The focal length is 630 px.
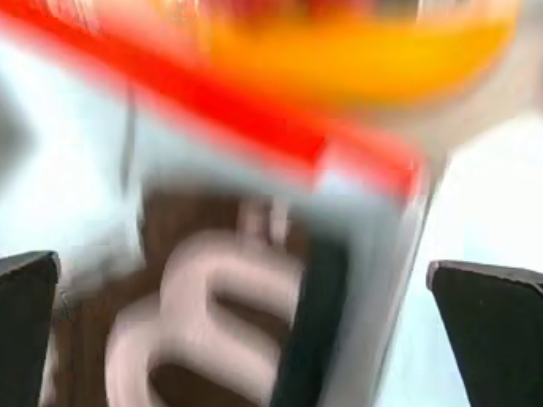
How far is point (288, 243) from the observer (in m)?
0.178

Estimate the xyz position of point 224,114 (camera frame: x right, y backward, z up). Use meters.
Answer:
(-0.013, -0.178, 0.025)

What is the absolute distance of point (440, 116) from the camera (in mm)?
285

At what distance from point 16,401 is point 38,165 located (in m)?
0.149

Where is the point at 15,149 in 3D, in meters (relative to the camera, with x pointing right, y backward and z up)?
(-0.089, -0.211, 0.019)

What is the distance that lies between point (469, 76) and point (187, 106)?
155 mm

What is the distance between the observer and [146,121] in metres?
0.186

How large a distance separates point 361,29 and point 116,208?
0.134 metres

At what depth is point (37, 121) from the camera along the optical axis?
20.6 cm

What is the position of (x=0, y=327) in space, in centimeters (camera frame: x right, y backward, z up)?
(-3.2, -7.0, -1.4)

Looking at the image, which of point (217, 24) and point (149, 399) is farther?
point (217, 24)

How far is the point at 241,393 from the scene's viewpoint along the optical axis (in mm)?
156

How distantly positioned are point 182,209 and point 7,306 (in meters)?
0.104

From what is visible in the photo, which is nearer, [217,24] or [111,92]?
[111,92]

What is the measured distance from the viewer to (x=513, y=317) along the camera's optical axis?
3.26 inches

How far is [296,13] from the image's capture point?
261mm

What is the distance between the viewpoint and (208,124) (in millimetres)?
181

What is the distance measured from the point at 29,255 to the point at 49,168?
12.1 cm

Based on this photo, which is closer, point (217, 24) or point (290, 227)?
point (290, 227)

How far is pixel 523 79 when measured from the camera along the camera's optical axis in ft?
1.011

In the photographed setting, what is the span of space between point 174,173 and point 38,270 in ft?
0.327
